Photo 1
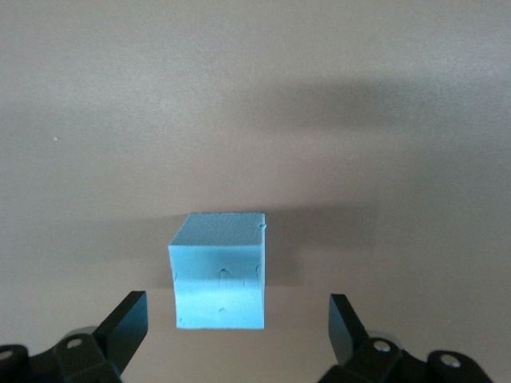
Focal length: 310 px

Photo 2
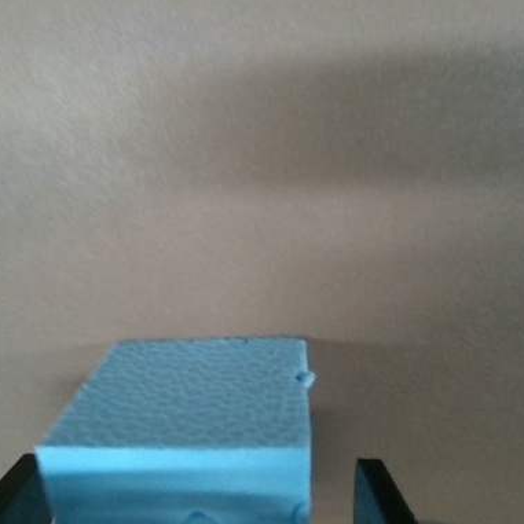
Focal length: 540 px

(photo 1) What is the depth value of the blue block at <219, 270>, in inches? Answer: Its depth is about 7 inches.
